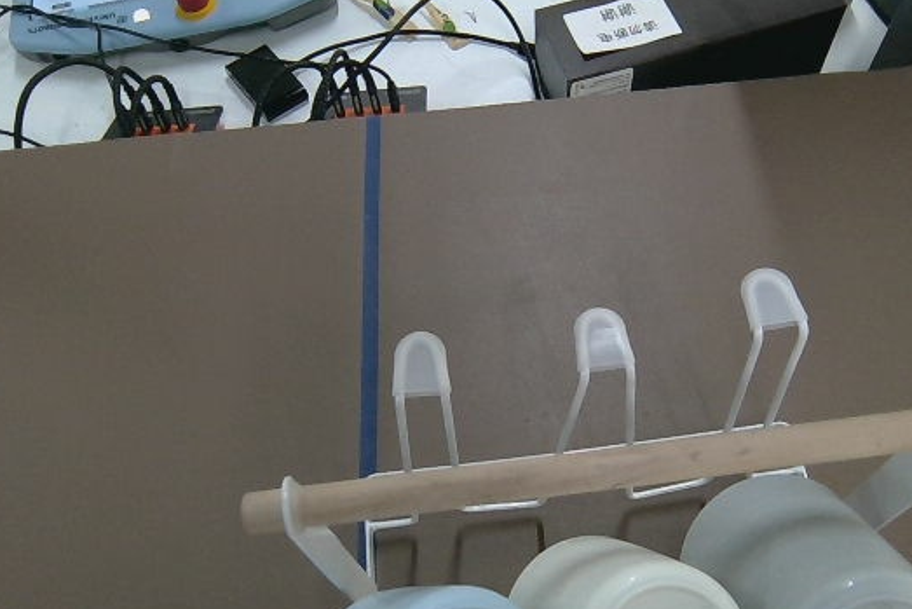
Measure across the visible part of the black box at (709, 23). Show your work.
True size ≈ 23.5 cm
Endpoints: (537, 40), (843, 11)
Size in pixels = √((843 − 537)² + (40 − 11)²) = 307 px
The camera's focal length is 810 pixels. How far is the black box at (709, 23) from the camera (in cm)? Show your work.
Distance from the camera = focal length × true size ÷ size in pixels = 810 × 23.5 ÷ 307 = 62.0 cm
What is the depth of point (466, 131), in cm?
54.1
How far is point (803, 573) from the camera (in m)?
0.254
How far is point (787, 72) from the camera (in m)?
0.656
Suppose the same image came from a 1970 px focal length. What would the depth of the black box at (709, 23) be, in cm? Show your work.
Distance from the camera = focal length × true size ÷ size in pixels = 1970 × 23.5 ÷ 307 = 150.8 cm
